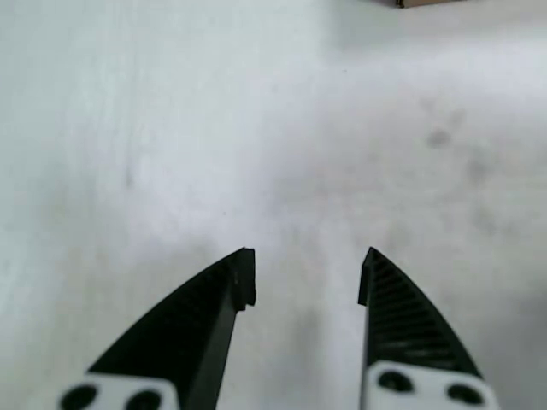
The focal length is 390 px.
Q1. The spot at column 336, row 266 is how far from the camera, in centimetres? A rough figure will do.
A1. 15 cm.

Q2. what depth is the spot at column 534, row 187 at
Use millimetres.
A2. 150 mm.

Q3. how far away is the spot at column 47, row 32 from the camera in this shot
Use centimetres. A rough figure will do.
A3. 22 cm.

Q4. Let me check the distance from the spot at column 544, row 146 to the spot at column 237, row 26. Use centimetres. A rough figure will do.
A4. 15 cm.

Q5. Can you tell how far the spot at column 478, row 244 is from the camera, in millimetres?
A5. 146 mm.

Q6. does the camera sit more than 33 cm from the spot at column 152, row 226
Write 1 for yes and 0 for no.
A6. 0

